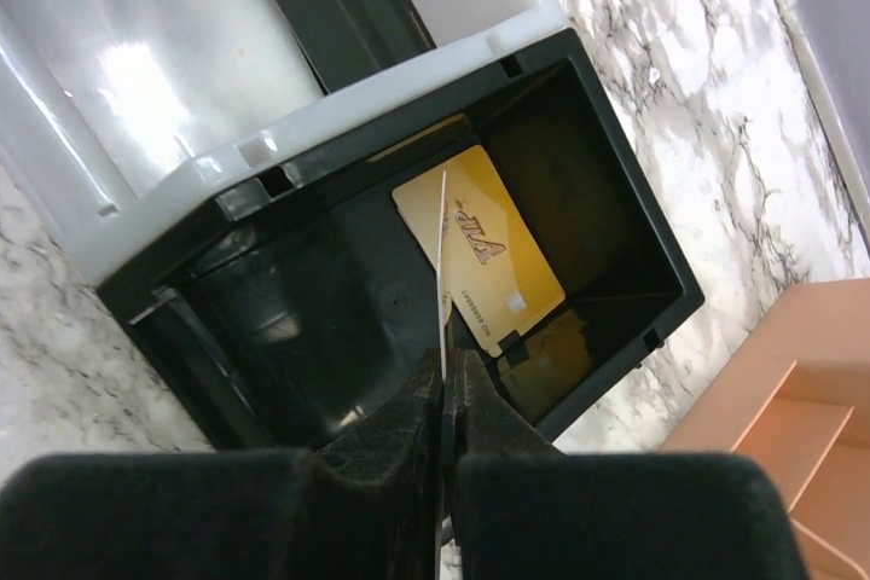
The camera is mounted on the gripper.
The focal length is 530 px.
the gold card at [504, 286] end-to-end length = 9 centimetres
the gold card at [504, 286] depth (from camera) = 25 centimetres
